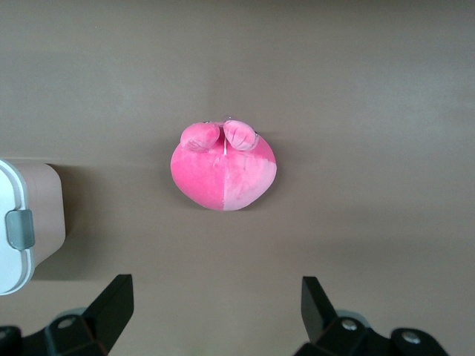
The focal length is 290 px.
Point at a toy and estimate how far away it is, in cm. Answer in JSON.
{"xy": [225, 167], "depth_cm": 45.2}
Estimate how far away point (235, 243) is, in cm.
61.4
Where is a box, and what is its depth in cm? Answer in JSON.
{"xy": [41, 200], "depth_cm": 51.0}
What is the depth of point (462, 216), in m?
0.592
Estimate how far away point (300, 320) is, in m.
0.635
